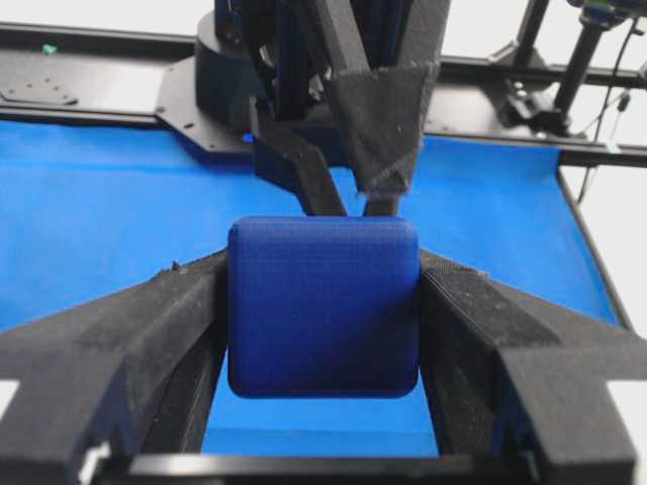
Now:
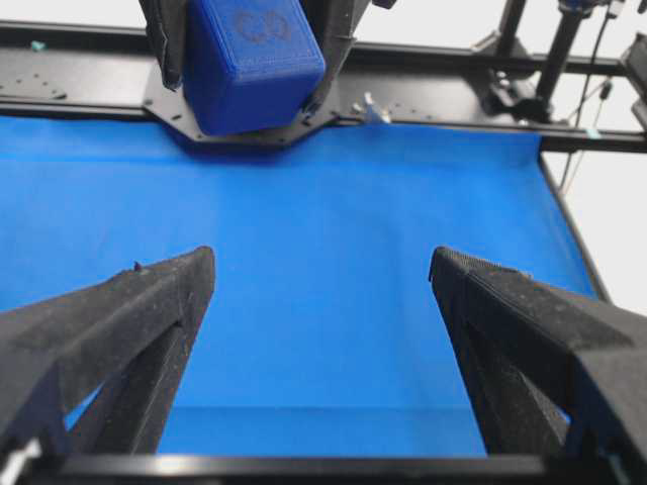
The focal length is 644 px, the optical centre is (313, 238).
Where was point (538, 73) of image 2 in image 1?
[556, 84]
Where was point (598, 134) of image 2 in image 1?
[617, 149]
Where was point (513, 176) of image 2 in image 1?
[530, 190]
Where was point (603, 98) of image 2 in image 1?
[620, 110]
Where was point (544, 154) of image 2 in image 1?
[562, 168]
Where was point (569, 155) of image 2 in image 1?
[587, 169]
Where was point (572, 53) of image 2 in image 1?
[592, 64]
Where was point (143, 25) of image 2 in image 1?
[155, 30]
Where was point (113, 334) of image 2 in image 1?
on the gripper
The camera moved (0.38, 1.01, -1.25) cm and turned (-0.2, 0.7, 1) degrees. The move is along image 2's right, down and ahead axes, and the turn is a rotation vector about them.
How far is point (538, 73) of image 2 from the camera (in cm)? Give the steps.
Match in image 1: (556, 84)
Lens distortion: small
With the camera's turn undone = (556, 84) rotated by (0.2, -0.7, -1) degrees = (545, 78)
Shift in x = 545 - 538 = 7 px, too small to triangulate
Depth ≈ 80.9 cm
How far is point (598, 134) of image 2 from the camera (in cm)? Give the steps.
Match in image 1: (617, 149)
Lens distortion: small
With the camera's turn undone = (617, 149) rotated by (0.2, -0.7, -1) degrees = (606, 142)
Shift in x = 606 - 598 = 8 px, too small to triangulate
Depth ≈ 68.9 cm
